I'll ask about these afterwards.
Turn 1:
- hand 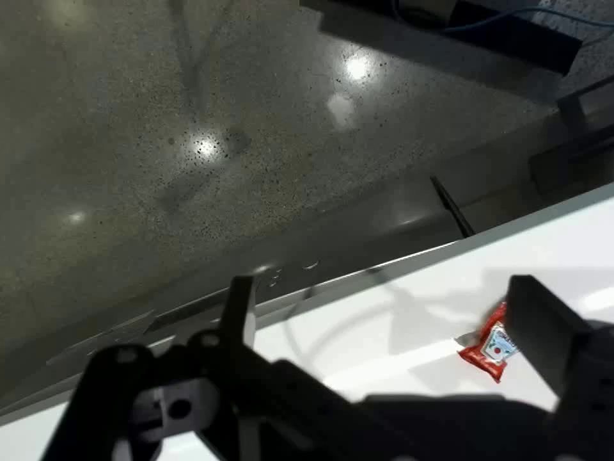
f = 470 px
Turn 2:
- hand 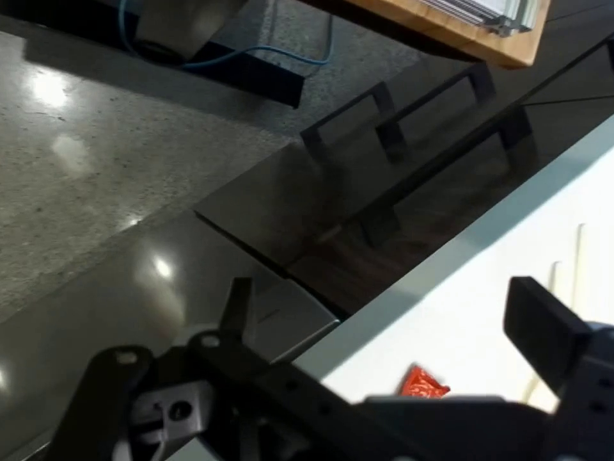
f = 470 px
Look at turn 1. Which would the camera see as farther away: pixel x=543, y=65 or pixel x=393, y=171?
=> pixel x=393, y=171
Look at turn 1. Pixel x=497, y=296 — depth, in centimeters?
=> 36.1
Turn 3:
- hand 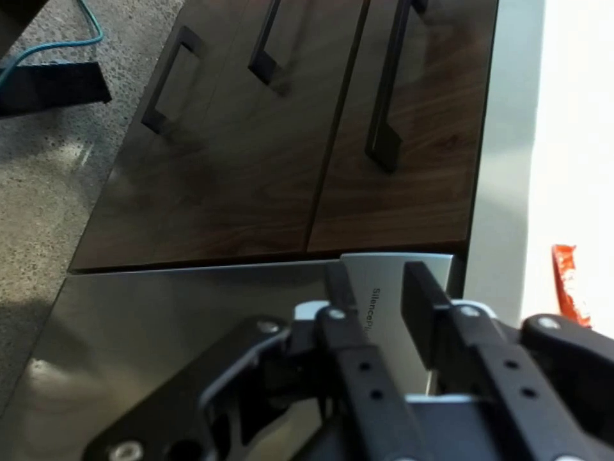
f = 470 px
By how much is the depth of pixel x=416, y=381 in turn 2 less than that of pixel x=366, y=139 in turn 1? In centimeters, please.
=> 85.0
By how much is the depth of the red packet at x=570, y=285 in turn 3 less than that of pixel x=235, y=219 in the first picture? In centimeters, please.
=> 100.7
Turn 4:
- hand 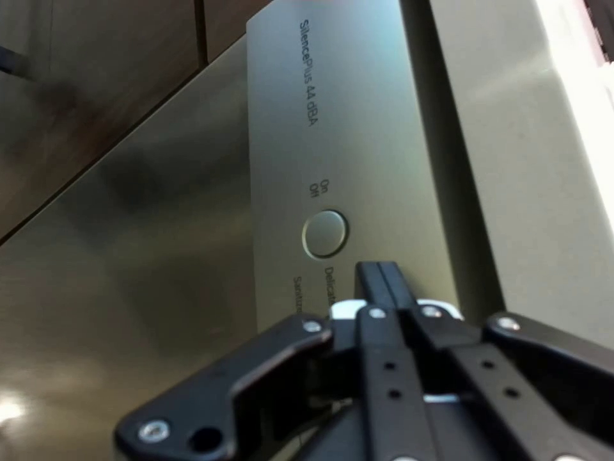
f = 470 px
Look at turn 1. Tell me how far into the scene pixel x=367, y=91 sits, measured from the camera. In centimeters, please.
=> 116.5
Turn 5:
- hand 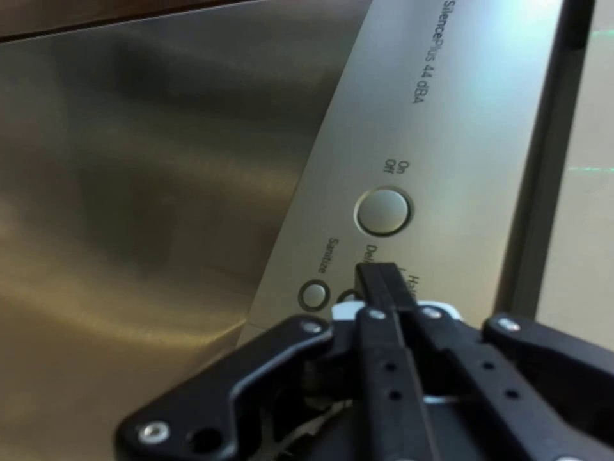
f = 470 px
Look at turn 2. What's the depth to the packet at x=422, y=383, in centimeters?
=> 34.3
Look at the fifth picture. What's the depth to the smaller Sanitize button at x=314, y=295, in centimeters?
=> 18.0
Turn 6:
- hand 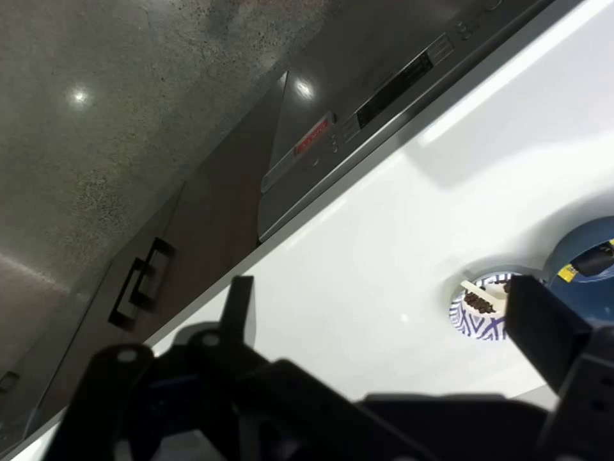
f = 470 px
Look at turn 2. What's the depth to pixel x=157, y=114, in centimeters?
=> 103.7
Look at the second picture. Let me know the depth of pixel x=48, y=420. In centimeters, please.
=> 45.9
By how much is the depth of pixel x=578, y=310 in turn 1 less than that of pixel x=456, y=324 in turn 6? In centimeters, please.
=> 44.6
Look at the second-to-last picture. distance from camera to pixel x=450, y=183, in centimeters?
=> 18.5
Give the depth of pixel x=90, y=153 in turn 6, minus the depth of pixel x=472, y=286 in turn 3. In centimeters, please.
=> 133.6
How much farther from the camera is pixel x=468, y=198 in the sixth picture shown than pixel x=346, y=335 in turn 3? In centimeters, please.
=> 52.8
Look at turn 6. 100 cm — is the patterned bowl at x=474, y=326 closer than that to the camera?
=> yes
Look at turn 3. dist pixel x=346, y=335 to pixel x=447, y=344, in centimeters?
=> 3.2
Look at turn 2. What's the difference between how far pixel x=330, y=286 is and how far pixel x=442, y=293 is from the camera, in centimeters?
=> 6.3
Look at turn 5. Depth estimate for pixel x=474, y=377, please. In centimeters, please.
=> 9.4
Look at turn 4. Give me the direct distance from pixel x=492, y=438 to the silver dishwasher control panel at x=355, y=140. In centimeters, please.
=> 14.0
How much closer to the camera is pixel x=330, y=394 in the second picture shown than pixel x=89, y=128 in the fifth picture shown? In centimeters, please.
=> 26.1
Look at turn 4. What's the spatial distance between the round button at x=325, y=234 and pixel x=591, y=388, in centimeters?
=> 11.3
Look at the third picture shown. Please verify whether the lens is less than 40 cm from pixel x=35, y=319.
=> no
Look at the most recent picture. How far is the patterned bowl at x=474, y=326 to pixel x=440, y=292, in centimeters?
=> 9.2
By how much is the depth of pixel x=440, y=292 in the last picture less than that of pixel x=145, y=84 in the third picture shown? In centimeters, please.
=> 26.1
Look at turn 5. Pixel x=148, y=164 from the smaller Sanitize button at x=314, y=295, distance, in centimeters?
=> 17.4
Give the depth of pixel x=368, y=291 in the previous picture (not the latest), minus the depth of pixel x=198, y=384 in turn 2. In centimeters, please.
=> 3.7
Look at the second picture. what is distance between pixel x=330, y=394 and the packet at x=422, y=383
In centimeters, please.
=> 27.8
